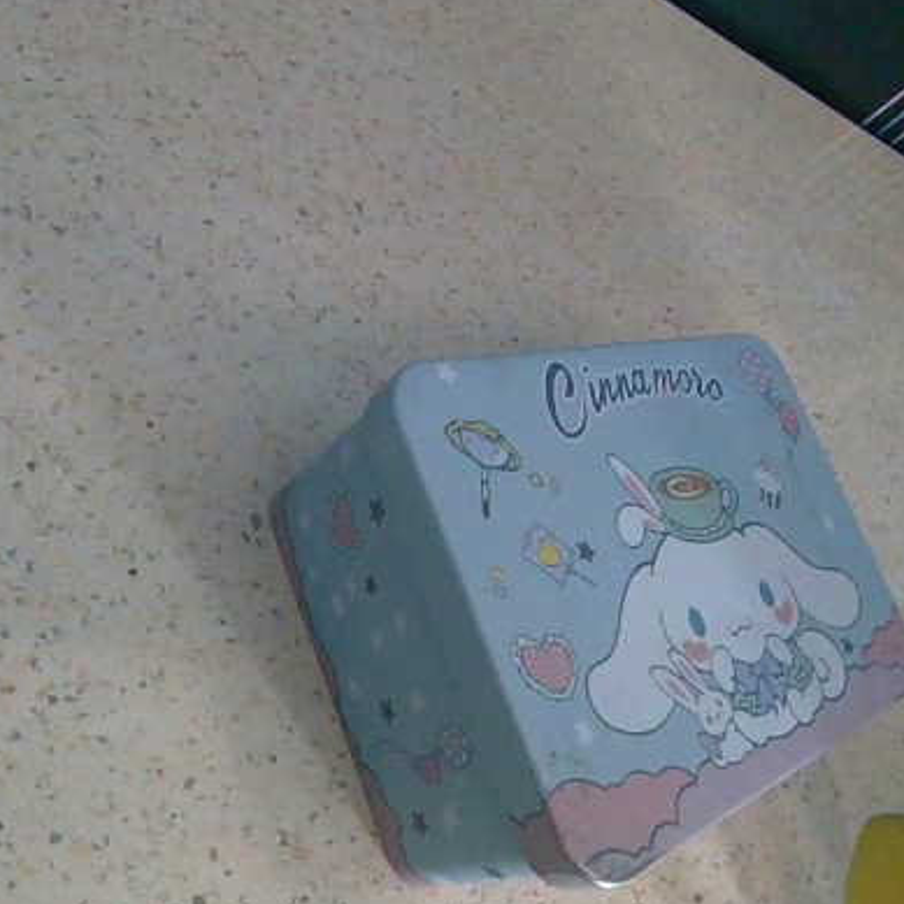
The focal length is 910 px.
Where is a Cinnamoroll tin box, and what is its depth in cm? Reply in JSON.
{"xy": [598, 621], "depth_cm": 22.1}
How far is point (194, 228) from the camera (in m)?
0.296
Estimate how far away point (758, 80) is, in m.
0.587
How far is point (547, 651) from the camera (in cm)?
20.9
